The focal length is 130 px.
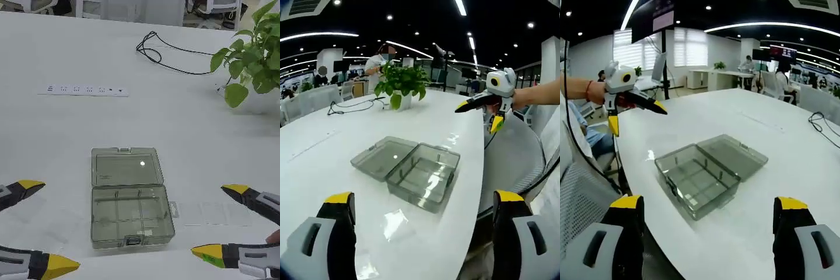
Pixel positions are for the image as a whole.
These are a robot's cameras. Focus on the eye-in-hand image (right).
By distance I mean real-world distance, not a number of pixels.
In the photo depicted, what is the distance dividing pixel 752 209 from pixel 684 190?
0.492ft

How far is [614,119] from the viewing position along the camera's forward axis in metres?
0.230

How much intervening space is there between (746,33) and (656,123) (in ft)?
20.735

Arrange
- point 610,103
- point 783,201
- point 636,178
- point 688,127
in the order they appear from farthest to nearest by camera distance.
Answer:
1. point 688,127
2. point 636,178
3. point 610,103
4. point 783,201

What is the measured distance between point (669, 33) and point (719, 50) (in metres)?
2.457

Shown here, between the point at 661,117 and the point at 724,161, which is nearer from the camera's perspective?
the point at 724,161

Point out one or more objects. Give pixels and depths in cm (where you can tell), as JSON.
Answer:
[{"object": "mesh chair", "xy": [582, 199]}, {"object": "box", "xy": [696, 181], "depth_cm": 30.0}]

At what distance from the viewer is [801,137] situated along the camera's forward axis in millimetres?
458

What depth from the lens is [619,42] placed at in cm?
311.5

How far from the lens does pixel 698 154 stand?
1.131 feet

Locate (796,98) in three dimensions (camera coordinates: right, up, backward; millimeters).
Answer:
(1687, 728, -1822)

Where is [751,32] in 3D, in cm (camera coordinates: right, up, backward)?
(213.7, 465.3, -405.5)

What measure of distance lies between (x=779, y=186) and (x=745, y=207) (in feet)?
0.348

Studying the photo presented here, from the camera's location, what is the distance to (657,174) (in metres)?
0.318

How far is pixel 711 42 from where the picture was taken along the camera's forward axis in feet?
15.840

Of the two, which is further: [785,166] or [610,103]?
[785,166]

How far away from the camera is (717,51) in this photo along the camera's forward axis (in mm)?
5171

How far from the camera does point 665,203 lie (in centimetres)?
24.7
